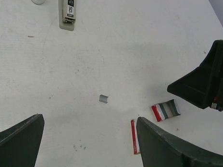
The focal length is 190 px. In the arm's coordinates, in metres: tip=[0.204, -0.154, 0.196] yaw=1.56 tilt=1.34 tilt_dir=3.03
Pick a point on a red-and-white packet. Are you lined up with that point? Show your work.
Red-and-white packet: pixel (165, 111)
Spot straight below the gripper: (47, 153)
Gap right in the image ≈ 0.248 m
Gap up in the image ≈ 0.109 m
Image right, in the arm's axes = (cos(yaw), sin(yaw)) = (cos(1.56), sin(1.56)) = (0.011, 1.000)
Image up, in the arm's axes = (-sin(yaw), cos(yaw)) = (-1.000, 0.011)
Move = gap right * image right + gap up * image up = 0.248 * (0.011, 1.000) + 0.109 * (-1.000, 0.011) = (-0.106, 0.249) m
Goal = tip + move = (0.204, -0.154) + (-0.106, 0.249) = (0.098, 0.095) m
Distance to move = sqrt((-0.106)^2 + 0.249^2) = 0.271 m
Lined up (within 0.02 m)? 0.271 >= 0.02, so no
